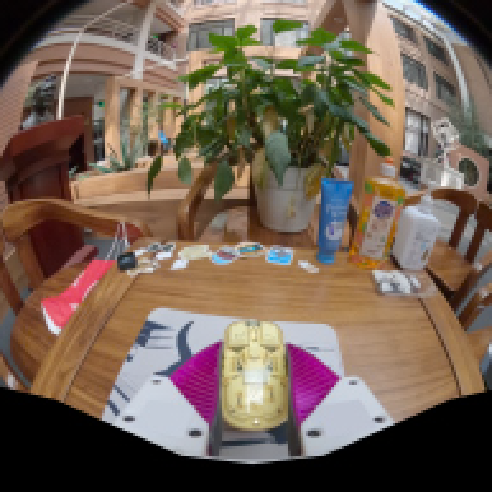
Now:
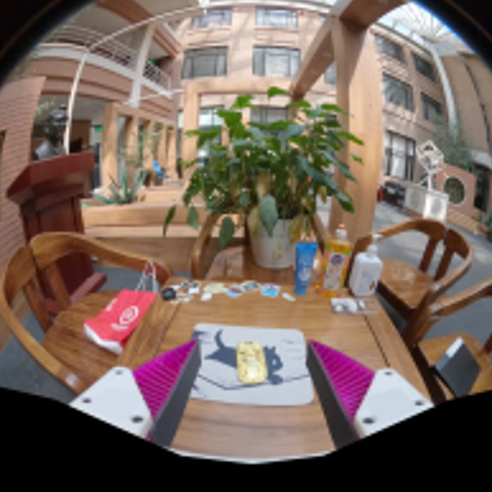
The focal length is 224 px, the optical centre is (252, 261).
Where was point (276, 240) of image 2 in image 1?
[288, 195]
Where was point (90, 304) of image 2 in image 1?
[61, 280]
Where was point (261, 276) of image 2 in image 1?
[268, 239]
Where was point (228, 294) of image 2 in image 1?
[213, 260]
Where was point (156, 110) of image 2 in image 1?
[162, 83]
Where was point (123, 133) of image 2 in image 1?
[126, 105]
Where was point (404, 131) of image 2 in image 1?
[418, 108]
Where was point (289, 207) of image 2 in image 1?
[304, 155]
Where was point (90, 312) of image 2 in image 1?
[57, 289]
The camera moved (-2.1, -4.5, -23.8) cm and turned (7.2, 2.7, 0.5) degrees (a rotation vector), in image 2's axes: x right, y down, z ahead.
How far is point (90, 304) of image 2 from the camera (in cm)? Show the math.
In image 1: (61, 280)
Lens distortion: too large to triangulate
Depth by eye ≈ 78.8 cm
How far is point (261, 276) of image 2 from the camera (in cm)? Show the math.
In image 1: (268, 239)
Lens distortion: small
Corrected for the turn = (268, 239) rotated by (-7.2, -2.7, -0.5) degrees = (257, 267)
Parallax in y = 267 − 276 = -9 px, too small to triangulate
Depth by eye ≈ 105.8 cm
